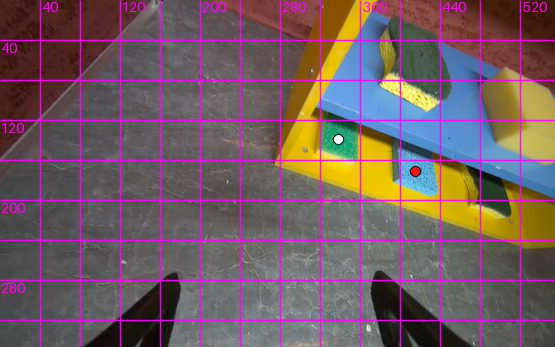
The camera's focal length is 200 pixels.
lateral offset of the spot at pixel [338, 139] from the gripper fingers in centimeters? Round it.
Right: 11 cm.
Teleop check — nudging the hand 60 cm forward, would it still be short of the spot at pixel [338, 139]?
No.
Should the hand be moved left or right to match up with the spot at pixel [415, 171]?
Right.
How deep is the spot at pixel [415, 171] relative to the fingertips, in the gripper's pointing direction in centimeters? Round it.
Around 24 cm.
